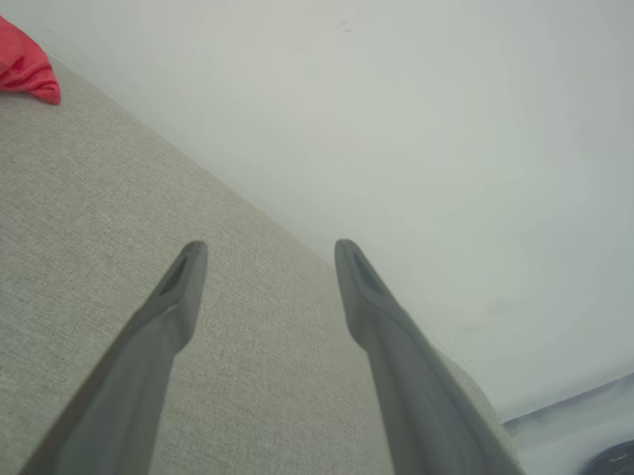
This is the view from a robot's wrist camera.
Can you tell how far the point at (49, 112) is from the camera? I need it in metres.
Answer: 0.272
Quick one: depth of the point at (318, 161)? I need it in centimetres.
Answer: 62.5
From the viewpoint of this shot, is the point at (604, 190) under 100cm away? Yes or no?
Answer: yes
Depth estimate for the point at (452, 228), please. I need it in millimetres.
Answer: 723
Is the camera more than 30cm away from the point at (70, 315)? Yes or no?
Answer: no
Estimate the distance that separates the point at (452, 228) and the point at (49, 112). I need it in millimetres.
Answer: 714
